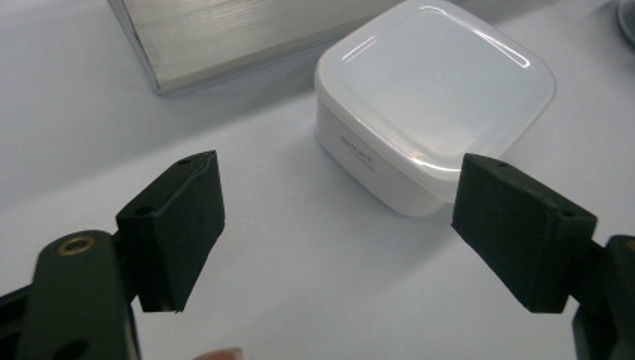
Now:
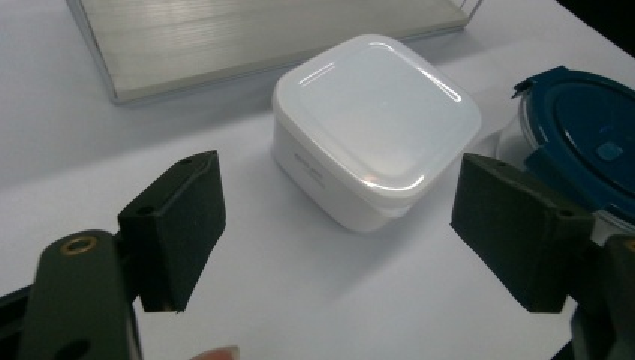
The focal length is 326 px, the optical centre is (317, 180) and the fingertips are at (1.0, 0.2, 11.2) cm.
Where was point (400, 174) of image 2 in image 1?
[458, 153]
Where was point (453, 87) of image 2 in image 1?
[518, 50]
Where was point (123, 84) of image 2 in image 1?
[164, 75]
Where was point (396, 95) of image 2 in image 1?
[450, 64]
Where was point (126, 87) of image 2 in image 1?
[167, 78]
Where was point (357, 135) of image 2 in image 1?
[407, 112]
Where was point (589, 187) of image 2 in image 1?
out of view
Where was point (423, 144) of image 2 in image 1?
[483, 118]
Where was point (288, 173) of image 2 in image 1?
[334, 156]
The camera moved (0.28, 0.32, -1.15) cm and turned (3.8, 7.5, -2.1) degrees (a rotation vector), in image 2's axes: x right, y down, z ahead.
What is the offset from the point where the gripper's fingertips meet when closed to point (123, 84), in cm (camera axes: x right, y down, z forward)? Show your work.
Match in image 1: (164, 75)
Lens distortion: small
With the camera's turn undone = (164, 75) rotated by (-3.8, -7.5, 2.1) degrees = (116, 85)
Shift in x = 116 - 123 = -7 px, too small to triangulate
Depth ≈ 23.8 cm
Right of the camera = (x - centre x) * depth / focal length = (123 - 317) * 23.8 / 326 = -14.2 cm
Down from the camera = (y - centre y) * depth / focal length = (84 - 180) * 23.8 / 326 = -7.0 cm
Offset = (right, down, depth) - fingertips = (-14.2, -7.0, 23.8) - (1.0, 0.2, 11.2) = (-15.2, -7.2, 12.6) cm
Between the fingers? no
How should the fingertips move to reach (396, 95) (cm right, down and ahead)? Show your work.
Match in image 1: (450, 64)
Lens distortion: small
With the camera's turn undone = (450, 64) rotated by (-3.8, -7.5, 2.1) degrees = (404, 96)
Shift in x = 404 - 396 = 8 px, too small to triangulate
Depth ≈ 21.6 cm
Right of the camera = (x - centre x) * depth / focal length = (396 - 317) * 21.6 / 326 = 5.2 cm
Down from the camera = (y - centre y) * depth / focal length = (95 - 180) * 21.6 / 326 = -5.6 cm
Offset = (right, down, depth) - fingertips = (5.2, -5.6, 21.6) - (1.0, 0.2, 11.2) = (4.2, -5.8, 10.4) cm
Between the fingers? no
